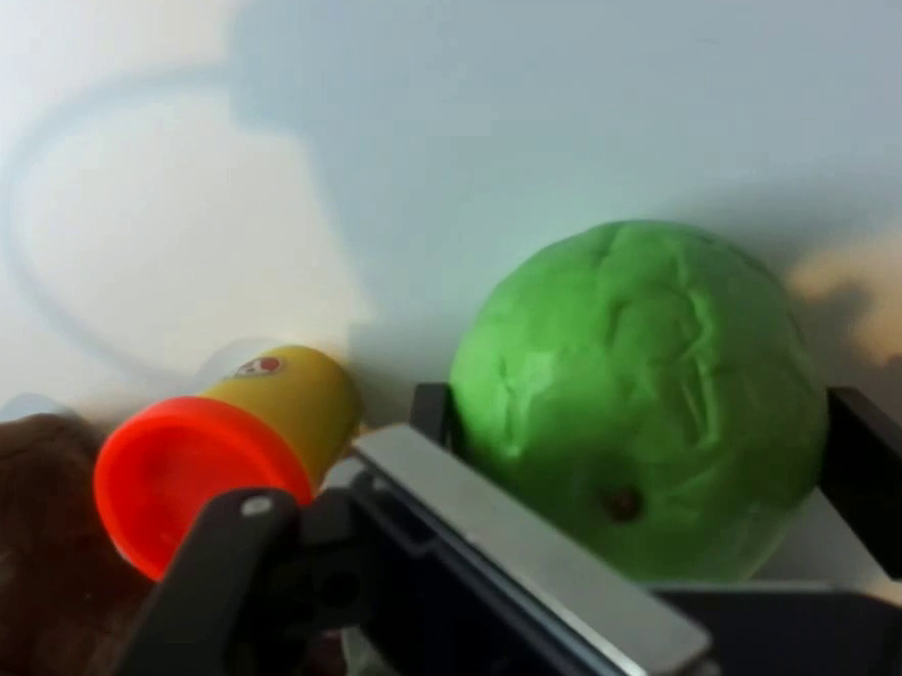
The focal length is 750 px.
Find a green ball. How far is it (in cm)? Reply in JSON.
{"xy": [645, 380], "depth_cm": 12.8}
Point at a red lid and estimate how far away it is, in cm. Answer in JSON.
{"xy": [195, 471], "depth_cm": 17.4}
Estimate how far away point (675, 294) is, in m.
0.135
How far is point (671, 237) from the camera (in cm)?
14.7
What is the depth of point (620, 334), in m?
0.131
